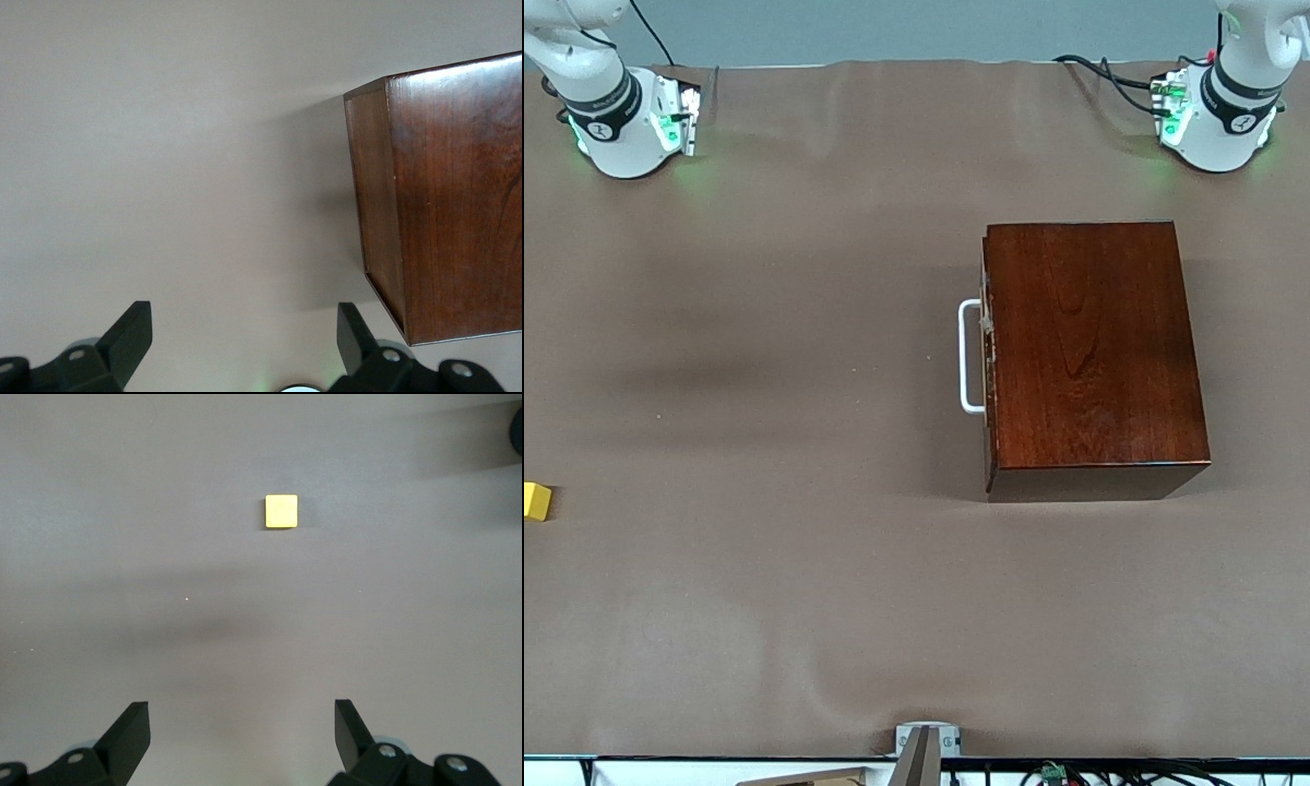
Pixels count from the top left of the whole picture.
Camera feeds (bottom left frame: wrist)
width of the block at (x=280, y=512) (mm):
49
